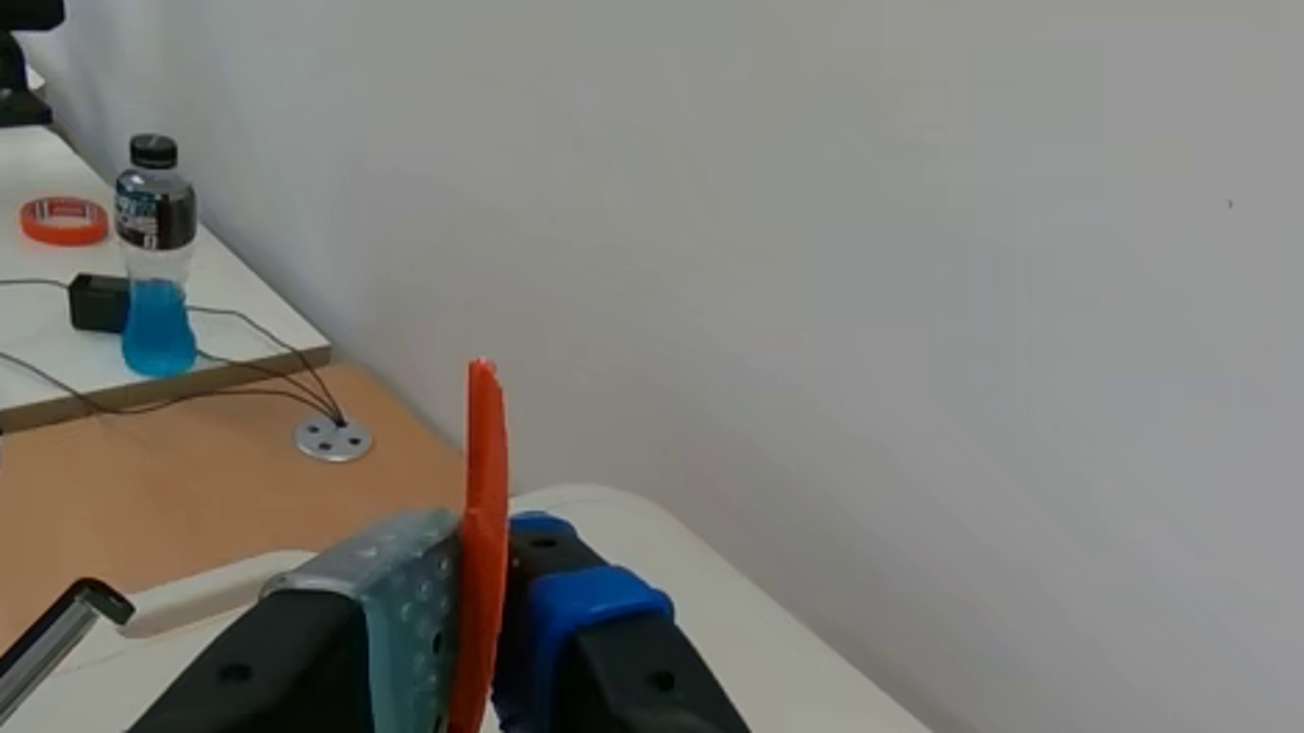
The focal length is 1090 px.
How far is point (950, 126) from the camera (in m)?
0.623
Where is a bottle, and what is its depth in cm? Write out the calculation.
Pixel: (153, 204)
Endpoints: (155, 134), (155, 376)
Apparent span = 376 - 134 = 242 px
Actual span ≈ 23.0 cm
Distance = focal length × actual span / apparent span = 1090 × 23.0 / 242 = 103.6 cm
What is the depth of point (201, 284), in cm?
121.3
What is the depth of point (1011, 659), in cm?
70.2
